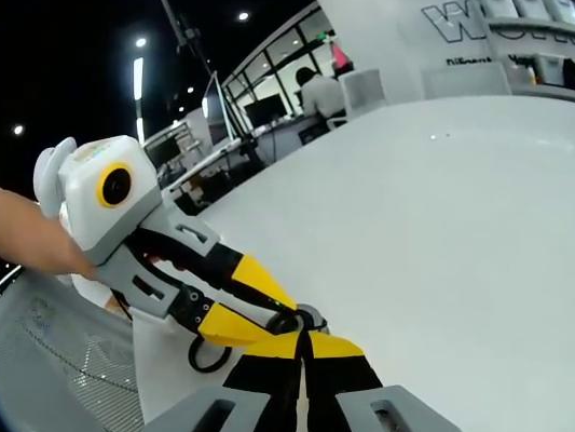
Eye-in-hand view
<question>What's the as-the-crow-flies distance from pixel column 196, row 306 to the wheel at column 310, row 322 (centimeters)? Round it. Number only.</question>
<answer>7</answer>
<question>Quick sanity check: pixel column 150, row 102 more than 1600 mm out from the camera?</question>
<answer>yes</answer>
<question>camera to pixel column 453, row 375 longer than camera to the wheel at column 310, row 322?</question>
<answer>no</answer>
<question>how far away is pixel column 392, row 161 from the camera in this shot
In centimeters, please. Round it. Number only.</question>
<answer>34</answer>
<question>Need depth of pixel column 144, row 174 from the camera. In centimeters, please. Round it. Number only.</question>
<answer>13</answer>
